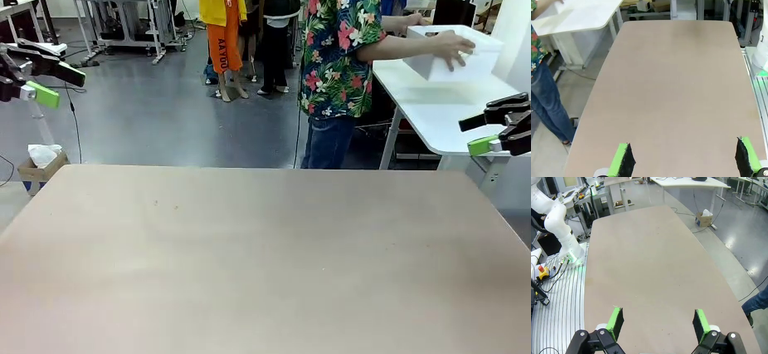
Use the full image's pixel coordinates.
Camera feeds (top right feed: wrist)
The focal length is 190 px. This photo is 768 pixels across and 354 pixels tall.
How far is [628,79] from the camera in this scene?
0.740 m

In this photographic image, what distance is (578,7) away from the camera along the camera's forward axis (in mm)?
1399

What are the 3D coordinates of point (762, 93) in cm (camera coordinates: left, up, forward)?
(-51.1, -2.3, 76.5)

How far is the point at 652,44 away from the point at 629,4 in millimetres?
1636

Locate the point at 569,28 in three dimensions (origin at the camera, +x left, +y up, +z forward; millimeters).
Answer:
(531, 389, 1149)

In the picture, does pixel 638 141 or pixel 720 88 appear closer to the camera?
pixel 638 141

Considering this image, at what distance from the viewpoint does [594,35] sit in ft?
8.143

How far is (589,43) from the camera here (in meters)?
2.368

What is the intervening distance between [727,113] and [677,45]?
0.407 metres

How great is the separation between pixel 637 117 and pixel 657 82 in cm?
16.0

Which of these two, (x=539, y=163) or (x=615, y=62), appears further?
(x=539, y=163)

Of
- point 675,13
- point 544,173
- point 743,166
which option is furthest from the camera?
point 675,13

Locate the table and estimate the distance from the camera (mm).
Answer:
(675,89), 672 mm

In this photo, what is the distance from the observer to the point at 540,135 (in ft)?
5.705

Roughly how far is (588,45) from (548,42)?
2.384 feet

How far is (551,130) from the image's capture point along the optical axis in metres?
1.429

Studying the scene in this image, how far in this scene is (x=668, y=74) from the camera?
28.62 inches

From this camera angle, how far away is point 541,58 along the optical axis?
3.144ft
